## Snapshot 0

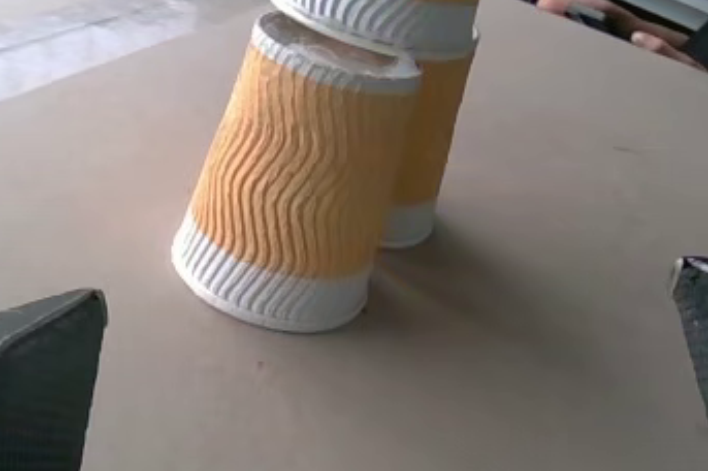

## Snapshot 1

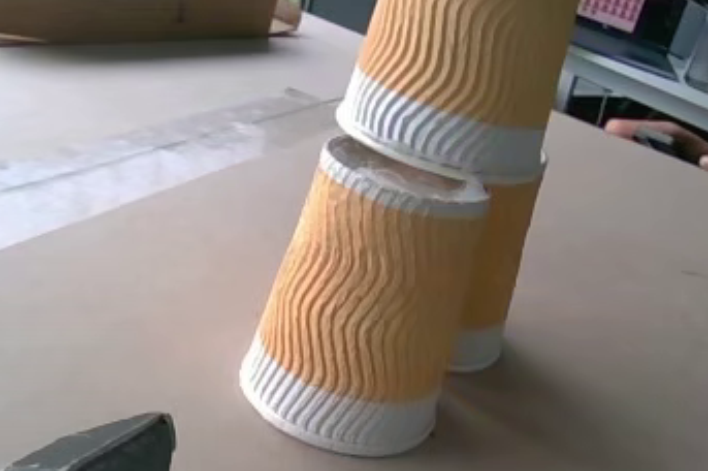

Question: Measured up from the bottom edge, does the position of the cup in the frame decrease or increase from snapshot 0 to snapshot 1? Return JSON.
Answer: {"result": "decrease"}

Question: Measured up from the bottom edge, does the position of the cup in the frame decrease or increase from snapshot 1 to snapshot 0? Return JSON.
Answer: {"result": "increase"}

